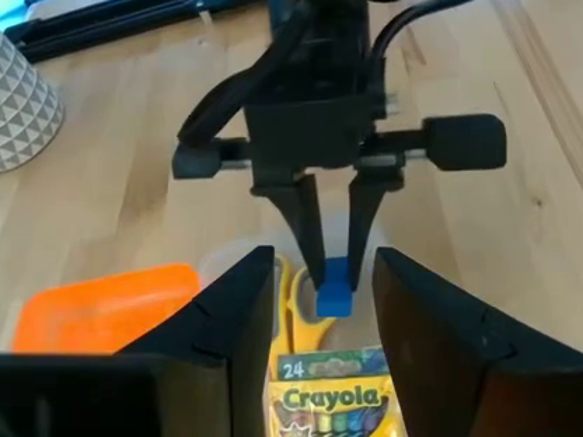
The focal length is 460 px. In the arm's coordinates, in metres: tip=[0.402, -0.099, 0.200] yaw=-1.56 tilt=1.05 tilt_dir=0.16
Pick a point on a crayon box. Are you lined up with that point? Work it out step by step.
Crayon box: at (330, 405)
Going straight down, the gripper lands at: (385, 422)
Error right in the image ≈ -0.028 m
Error up in the image ≈ 0.009 m
Image right, in the arm's axes = (cos(yaw), sin(yaw)) = (cos(-1.56), sin(-1.56)) = (0.011, -1.000)
Image up, in the arm's axes = (-sin(yaw), cos(yaw)) = (1.000, 0.011)
Move = error right × image right + error up × image up = -0.028 × (0.011, -1.000) + 0.009 × (1.000, 0.011) = (0.009, 0.028) m
New position = tip + move = (0.402, -0.099) + (0.009, 0.028) = (0.411, -0.071) m
Distance to move = √(0.009² + 0.028²) = 0.029 m
Lined up (within 0.02 m)? 0.029 ≥ 0.02, so no
